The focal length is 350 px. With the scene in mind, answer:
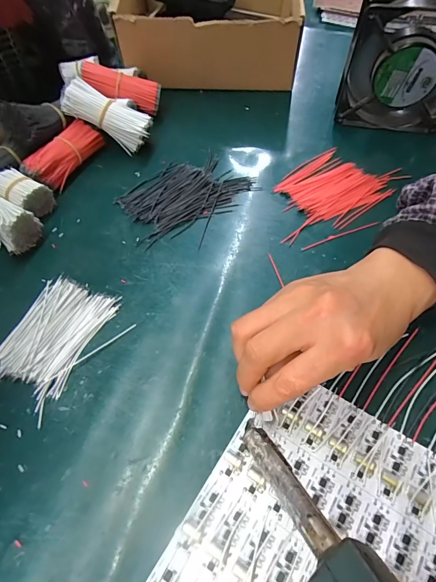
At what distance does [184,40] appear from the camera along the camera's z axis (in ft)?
1.336

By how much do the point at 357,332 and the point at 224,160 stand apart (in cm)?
27.0

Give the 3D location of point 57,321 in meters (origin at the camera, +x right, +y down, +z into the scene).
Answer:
(-0.131, 0.025, 0.286)

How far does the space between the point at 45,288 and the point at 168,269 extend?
107 millimetres

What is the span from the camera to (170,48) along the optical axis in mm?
418

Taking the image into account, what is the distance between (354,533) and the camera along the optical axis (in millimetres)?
213

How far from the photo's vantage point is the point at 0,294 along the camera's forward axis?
30.8 centimetres

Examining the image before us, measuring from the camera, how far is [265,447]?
0.655 ft

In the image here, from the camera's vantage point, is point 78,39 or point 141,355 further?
point 78,39

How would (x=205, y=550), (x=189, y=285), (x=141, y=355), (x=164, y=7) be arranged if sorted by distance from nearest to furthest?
(x=205, y=550) < (x=141, y=355) < (x=189, y=285) < (x=164, y=7)

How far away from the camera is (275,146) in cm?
40.3

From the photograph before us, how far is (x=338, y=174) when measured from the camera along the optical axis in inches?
14.68

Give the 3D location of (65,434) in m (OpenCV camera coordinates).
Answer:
(-0.107, 0.100, 0.246)

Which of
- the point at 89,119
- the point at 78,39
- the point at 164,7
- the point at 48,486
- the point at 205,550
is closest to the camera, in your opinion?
the point at 205,550

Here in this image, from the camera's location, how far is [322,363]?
0.199 metres

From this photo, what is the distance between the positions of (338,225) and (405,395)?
16.6cm

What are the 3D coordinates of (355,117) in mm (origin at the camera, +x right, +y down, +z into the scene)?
(162, -205, 416)

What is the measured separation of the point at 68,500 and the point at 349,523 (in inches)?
6.98

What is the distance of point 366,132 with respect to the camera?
422 mm

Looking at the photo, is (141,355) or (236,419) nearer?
(236,419)

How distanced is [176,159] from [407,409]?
0.328 meters

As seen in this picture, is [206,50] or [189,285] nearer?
[189,285]

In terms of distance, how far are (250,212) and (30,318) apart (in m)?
0.222
